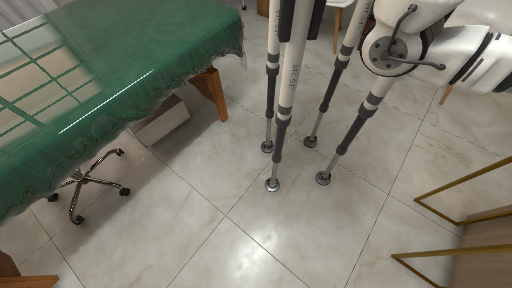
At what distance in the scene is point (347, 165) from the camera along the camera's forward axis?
4.596 feet

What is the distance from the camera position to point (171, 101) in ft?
4.799

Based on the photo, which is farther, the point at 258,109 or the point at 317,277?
the point at 258,109

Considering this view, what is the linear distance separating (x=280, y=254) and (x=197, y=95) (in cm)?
135.4

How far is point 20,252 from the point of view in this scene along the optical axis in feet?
3.839

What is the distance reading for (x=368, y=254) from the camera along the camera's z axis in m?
1.130

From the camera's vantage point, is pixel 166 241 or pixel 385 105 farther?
pixel 385 105

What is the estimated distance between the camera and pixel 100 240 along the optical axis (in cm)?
119.4

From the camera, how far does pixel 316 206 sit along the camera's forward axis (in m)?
1.266

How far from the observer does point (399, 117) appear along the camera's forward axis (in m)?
1.597

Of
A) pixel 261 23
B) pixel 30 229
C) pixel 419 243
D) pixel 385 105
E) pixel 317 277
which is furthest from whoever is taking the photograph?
pixel 261 23

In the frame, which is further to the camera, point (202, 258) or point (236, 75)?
point (236, 75)

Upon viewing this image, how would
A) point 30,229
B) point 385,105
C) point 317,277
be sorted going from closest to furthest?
1. point 317,277
2. point 30,229
3. point 385,105

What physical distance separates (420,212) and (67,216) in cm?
214.3

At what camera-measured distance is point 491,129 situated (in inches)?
59.99

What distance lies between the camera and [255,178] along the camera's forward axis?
136.7 centimetres

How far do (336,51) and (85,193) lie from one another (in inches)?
92.74

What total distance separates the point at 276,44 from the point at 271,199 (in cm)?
89.1

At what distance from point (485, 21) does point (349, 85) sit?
36.31 inches

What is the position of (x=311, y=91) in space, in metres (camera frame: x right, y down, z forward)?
(0.472, -0.446, 1.755)

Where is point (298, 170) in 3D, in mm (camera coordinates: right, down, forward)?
(286, 178, 1390)

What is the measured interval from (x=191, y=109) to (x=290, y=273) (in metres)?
1.335

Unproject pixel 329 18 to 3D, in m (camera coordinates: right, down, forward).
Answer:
(0.800, -1.365, 2.245)
